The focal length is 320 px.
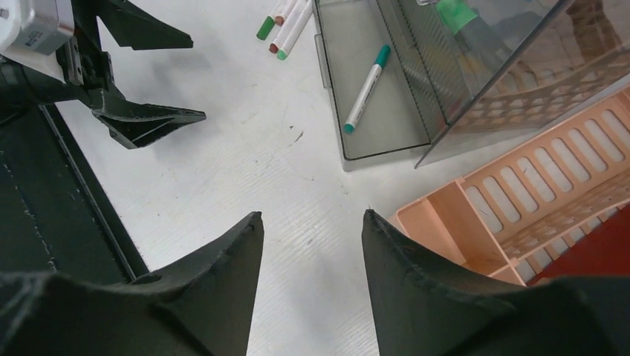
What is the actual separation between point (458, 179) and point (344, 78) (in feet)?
0.663

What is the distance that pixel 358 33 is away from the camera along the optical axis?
0.425 m

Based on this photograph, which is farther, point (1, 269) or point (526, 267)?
point (1, 269)

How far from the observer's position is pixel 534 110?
0.911 ft

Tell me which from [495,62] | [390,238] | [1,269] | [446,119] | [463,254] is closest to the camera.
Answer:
[390,238]

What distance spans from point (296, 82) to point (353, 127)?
102 millimetres

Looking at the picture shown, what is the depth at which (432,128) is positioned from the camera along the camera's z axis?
31.1 cm

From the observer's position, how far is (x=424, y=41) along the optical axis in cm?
27.3

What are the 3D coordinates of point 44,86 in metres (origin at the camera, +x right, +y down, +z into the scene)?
(-0.228, -0.080, 0.267)

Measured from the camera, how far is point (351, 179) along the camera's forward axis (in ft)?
1.244

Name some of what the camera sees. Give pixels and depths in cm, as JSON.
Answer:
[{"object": "single teal-capped marker", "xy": [366, 87], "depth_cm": 38.3}]

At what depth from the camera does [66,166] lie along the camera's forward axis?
1.327ft

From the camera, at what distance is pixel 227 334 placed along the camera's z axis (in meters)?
0.088

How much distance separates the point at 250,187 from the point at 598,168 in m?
0.402

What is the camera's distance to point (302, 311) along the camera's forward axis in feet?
1.137

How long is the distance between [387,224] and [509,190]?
0.309 m

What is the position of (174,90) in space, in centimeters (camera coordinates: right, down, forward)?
(-18.6, -11.9, 42.1)

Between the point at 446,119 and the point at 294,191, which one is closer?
the point at 446,119
